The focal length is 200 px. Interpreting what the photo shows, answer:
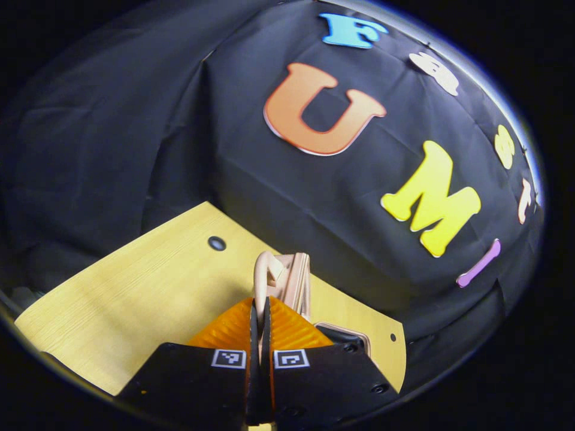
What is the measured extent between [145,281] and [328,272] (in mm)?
534

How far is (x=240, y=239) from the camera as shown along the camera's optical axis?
0.54 metres

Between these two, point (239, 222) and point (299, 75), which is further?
point (239, 222)

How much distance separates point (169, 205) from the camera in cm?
59.8

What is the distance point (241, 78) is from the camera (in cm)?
39.4

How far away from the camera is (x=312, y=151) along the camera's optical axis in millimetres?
475

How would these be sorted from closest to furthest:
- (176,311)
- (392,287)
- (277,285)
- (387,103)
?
(277,285)
(176,311)
(387,103)
(392,287)

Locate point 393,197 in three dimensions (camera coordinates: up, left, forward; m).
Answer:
(0.056, -0.298, 0.469)

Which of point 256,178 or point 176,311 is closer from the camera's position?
point 176,311

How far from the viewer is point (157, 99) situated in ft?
1.13

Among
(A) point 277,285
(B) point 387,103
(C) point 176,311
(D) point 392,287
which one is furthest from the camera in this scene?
(D) point 392,287

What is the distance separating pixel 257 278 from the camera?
13.7 centimetres

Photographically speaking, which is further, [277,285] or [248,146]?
[248,146]

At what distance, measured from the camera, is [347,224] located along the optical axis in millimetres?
526

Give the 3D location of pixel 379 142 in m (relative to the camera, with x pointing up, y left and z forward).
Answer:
(0.219, -0.251, 0.431)

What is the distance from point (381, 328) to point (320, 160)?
735mm

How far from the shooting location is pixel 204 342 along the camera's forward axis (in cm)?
6.9

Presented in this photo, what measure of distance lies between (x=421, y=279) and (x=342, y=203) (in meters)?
0.46

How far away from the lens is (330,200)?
51.3cm

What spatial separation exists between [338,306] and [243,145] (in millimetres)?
639

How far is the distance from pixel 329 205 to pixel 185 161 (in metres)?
0.48

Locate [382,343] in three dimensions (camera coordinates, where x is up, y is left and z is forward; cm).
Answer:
(-53.3, -37.9, 48.8)

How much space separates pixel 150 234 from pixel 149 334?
25.6cm
